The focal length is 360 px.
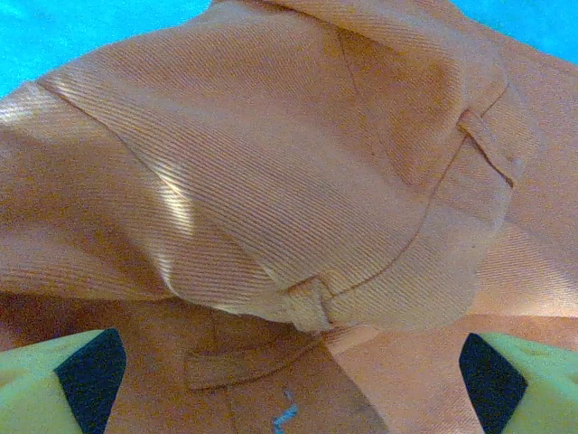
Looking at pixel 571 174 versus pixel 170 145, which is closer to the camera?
pixel 170 145

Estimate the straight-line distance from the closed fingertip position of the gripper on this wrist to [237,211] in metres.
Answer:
0.04

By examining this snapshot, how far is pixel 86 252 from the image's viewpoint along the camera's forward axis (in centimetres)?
11.2

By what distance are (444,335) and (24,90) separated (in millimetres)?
222

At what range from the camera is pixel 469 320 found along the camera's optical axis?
0.21 m

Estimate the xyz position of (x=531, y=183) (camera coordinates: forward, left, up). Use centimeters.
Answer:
(23.1, -15.9, 2.2)

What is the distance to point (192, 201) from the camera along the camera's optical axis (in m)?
0.11

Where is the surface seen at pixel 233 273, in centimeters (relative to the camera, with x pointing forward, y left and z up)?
(10.9, 1.7, -1.7)

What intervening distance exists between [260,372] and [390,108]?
14.1 cm

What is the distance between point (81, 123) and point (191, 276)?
5.6cm

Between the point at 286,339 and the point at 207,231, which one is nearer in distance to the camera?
the point at 207,231

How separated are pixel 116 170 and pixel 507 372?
0.386 ft

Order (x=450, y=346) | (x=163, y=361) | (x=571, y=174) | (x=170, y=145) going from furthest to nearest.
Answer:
1. (x=571, y=174)
2. (x=450, y=346)
3. (x=163, y=361)
4. (x=170, y=145)

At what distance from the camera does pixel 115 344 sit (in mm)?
97

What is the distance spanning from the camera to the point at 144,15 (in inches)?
7.35

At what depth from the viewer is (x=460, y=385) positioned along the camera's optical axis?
20.2 centimetres

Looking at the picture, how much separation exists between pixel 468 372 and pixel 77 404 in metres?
0.10

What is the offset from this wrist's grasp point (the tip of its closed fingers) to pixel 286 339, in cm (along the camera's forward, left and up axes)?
(4.4, 0.2, -1.8)

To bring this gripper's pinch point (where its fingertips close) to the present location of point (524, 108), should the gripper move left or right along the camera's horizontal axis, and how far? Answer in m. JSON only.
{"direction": "right", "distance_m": 0.147}

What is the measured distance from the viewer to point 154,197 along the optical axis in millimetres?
107

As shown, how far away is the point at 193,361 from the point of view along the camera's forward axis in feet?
0.42

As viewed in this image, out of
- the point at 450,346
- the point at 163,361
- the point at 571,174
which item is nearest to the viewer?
the point at 163,361

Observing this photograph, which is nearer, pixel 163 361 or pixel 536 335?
pixel 163 361

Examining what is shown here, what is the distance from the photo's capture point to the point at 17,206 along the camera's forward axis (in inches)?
4.27

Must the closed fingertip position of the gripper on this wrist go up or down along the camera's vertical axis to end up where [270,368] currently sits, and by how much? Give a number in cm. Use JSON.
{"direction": "down", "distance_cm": 2.6}

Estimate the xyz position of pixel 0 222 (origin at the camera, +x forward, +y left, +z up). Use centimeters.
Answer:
(10.7, 8.8, -0.2)

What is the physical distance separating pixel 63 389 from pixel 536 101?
297mm
